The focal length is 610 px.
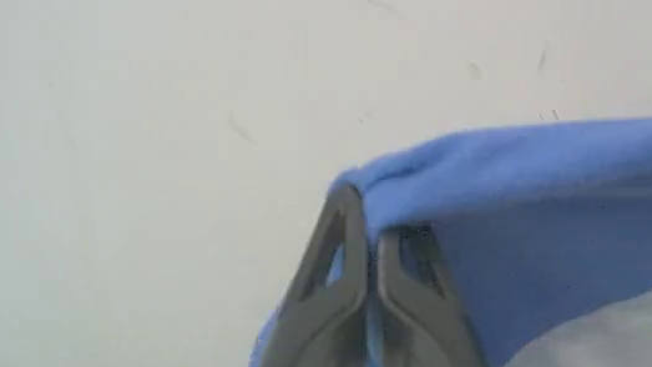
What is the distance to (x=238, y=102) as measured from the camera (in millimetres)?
498

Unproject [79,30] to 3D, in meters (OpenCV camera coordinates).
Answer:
(-0.184, -0.113, 0.469)

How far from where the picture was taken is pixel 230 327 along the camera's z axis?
0.57 meters

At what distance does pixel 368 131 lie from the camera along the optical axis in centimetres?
51.6

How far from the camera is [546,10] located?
491 mm

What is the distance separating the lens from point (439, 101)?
512mm

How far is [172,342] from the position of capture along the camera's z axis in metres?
0.57

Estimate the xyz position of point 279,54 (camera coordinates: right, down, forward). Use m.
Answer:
(-0.038, -0.101, 0.487)

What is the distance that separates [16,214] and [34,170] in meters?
0.04

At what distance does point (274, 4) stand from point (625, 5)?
297 millimetres

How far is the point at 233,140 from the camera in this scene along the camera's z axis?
509 millimetres

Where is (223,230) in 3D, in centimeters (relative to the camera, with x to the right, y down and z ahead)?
(-8.6, 3.9, 53.8)

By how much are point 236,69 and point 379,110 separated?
0.12m

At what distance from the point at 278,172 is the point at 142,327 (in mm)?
181

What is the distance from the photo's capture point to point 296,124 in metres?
0.51

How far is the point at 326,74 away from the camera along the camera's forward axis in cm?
49.5

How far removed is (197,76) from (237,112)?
0.04m
